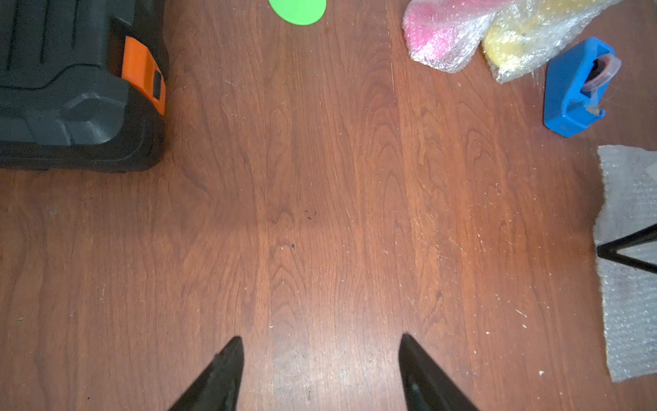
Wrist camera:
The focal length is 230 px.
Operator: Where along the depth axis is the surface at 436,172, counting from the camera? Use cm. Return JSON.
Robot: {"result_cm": 29.3}
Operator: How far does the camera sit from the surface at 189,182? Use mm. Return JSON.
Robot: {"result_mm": 233}
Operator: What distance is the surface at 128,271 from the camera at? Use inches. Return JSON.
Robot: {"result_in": 8.4}
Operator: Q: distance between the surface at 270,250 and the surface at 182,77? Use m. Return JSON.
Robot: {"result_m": 0.197}
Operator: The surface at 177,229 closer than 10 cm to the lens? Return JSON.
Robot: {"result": false}
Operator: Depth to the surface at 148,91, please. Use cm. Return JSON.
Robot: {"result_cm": 19.1}
